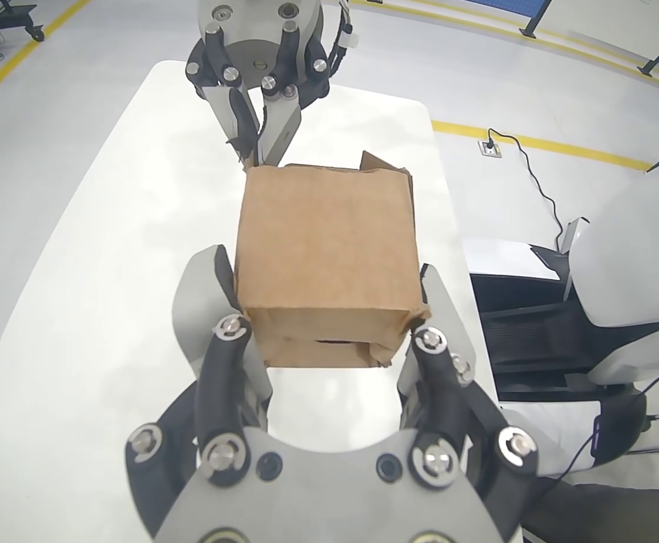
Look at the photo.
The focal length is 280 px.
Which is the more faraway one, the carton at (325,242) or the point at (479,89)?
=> The point at (479,89) is further.
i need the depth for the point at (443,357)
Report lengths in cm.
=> It's about 9 cm away.
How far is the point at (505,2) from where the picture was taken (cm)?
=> Around 221 cm.
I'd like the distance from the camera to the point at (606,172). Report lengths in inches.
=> 64 in from the camera.
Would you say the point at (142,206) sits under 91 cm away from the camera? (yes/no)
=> Yes.
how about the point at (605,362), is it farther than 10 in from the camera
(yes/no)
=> Yes.
